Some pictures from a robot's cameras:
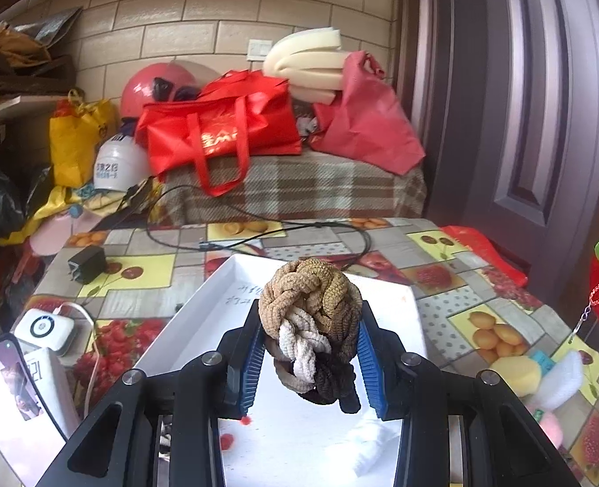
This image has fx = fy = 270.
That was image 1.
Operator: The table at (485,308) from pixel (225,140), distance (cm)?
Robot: 59.9
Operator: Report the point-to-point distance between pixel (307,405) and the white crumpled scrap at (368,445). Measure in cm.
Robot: 8.0
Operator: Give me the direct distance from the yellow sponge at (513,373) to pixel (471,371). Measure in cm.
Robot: 5.7
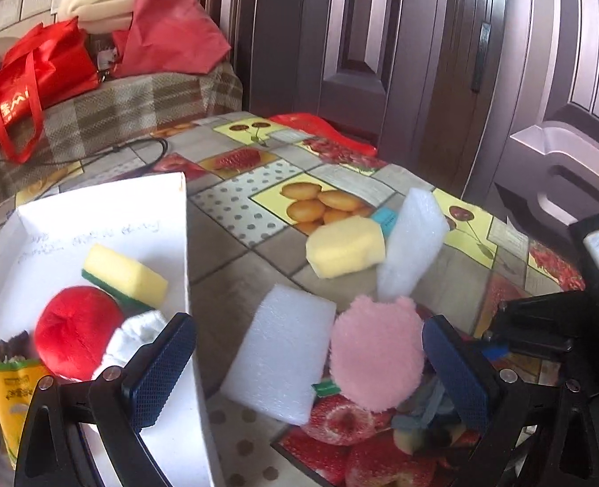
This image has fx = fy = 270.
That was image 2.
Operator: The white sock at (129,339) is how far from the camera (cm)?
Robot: 11.9
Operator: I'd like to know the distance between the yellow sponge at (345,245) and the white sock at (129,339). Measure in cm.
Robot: 15.9
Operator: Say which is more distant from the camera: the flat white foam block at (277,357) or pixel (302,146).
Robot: pixel (302,146)
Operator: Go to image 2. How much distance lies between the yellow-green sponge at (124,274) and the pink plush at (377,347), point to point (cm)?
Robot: 16.8
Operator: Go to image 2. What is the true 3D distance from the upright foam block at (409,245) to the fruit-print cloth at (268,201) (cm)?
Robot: 18.1
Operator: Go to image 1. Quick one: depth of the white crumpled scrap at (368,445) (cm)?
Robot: 14.5
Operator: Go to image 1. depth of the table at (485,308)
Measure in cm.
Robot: 34.9
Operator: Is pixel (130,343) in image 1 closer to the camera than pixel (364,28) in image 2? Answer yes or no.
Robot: Yes.
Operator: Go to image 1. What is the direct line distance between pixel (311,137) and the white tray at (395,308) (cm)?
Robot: 59.2
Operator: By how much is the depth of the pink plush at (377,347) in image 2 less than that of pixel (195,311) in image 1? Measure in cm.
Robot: 13.9
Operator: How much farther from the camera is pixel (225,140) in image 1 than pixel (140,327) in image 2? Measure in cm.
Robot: 43.1
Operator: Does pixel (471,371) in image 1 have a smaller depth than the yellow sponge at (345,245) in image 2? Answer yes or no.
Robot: No.
